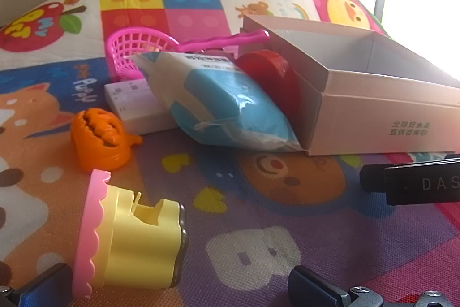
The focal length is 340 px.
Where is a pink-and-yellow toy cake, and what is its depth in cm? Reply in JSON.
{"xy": [130, 238], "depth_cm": 12.4}
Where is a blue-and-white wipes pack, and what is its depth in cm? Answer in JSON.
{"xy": [224, 104], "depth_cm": 19.9}
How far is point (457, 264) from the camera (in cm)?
15.3
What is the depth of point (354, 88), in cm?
20.2
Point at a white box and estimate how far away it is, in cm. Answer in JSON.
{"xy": [130, 104], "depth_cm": 25.8}
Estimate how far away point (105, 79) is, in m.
0.35
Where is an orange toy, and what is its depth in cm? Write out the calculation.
Position in the image: (101, 140)
Endpoints: (79, 165), (118, 119)
Apparent size = sqrt((118 - 79)^2 + (165 - 119)^2) = 60 px
True size: about 4.1 cm
Depth = focal length * true size / apparent size = 340 * 4.1 / 60 = 23.2 cm
